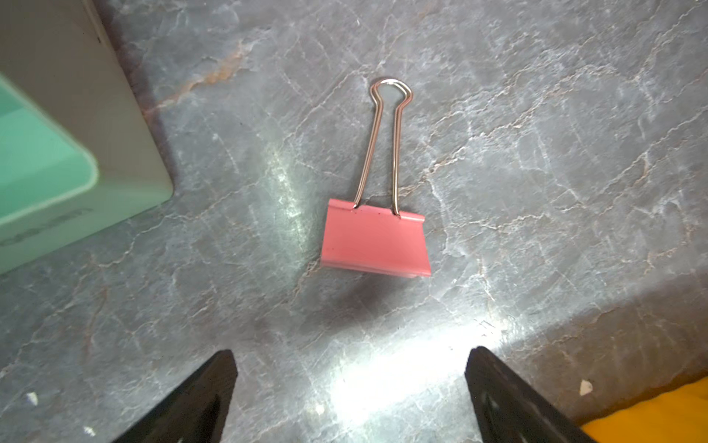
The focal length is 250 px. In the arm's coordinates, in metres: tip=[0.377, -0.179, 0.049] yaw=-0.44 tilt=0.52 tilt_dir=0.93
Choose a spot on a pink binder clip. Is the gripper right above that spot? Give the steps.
Pink binder clip: at (375, 242)
Where the gripper would land: (344, 323)
Error right in the image: about 0.015 m
Error up in the image: about 0.041 m
Image right, in the arm's axes = (cos(yaw), sin(yaw)) = (cos(-0.44), sin(-0.44)) = (0.905, -0.426)
Image up, in the arm's axes = (-sin(yaw), cos(yaw)) = (0.426, 0.905)
Move = error right * image right + error up * image up = 0.015 * (0.905, -0.426) + 0.041 * (0.426, 0.905) = (0.031, 0.031) m
Goal = tip + move = (0.377, -0.179) + (0.031, 0.031) = (0.408, -0.148) m
Length of the move = sqrt(0.031^2 + 0.031^2) = 0.044 m
Lined up (within 0.02 m)? 0.044 >= 0.02, so no
